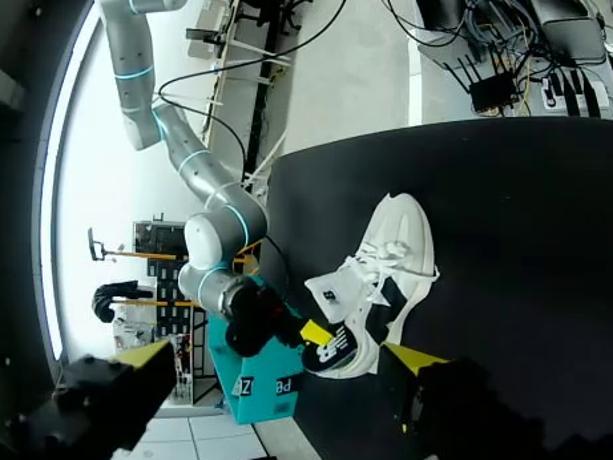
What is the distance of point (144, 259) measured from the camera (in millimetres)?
2830

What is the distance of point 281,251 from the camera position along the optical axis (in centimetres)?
78.9

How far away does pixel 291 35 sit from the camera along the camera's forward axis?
2.716 meters

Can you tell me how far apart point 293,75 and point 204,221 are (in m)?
2.712

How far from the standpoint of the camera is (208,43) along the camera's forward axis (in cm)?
259.4

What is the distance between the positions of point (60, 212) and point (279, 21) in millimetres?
3487

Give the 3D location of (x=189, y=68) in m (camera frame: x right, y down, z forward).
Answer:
(-1.340, -1.995, 2.771)

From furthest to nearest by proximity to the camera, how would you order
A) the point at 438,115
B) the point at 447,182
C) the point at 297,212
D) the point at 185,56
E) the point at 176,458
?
the point at 185,56, the point at 176,458, the point at 438,115, the point at 297,212, the point at 447,182

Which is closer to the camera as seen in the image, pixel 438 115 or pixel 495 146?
pixel 495 146

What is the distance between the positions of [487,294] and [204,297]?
0.469 meters

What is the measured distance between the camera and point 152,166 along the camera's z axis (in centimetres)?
274.9

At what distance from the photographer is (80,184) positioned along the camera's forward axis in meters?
2.332

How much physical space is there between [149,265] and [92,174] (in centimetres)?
125.0

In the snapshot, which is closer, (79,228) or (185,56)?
(79,228)

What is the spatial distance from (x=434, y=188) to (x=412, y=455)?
40.4cm

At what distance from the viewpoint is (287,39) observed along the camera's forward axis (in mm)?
2823

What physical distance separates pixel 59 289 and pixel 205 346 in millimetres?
2084

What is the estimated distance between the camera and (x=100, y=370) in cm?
6.0

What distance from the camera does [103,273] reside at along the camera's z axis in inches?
101.94

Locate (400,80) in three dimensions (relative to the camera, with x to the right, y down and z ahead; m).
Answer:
(0.556, -0.850, 1.372)

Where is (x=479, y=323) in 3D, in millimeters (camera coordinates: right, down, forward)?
(215, 108, 281)

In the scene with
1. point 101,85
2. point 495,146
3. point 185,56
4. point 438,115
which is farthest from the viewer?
point 185,56

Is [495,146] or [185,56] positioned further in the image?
[185,56]
